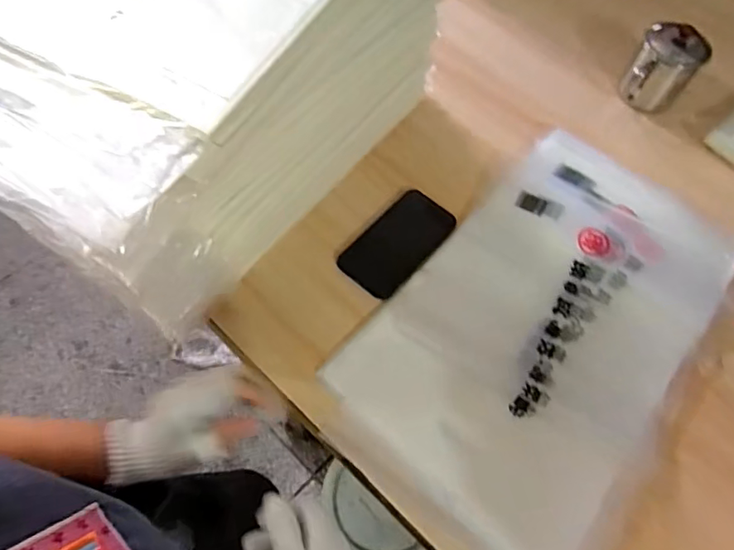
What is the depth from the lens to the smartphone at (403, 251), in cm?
65.2
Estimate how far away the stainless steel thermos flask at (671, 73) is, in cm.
75.1
